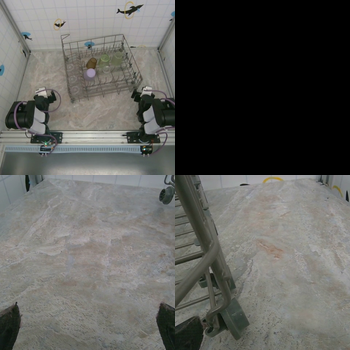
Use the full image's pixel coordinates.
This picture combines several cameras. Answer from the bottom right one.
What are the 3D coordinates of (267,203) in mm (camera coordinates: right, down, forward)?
(11, -127, 348)

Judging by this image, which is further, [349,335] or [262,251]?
[262,251]

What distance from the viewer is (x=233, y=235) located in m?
0.264

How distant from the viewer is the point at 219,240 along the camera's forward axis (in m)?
0.258

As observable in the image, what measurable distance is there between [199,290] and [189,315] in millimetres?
31

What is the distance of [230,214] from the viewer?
12.71 inches

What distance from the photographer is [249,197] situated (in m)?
0.380

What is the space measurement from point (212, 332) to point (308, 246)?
0.166m

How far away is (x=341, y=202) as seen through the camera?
1.062ft

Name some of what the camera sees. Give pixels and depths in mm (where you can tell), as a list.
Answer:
- rack wheel (231, 319)
- tabletop (315, 249): 219 mm

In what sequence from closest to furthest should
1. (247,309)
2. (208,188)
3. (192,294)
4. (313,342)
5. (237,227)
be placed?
(313,342) → (247,309) → (192,294) → (237,227) → (208,188)

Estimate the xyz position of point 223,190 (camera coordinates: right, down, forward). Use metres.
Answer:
(-0.100, -0.186, 0.429)

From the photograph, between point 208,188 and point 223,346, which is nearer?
point 223,346

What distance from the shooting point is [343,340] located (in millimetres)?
128

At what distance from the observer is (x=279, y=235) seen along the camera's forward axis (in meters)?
0.252

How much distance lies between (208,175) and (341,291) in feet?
1.529

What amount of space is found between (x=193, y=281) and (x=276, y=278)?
0.132 m

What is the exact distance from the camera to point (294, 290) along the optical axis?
17.2cm
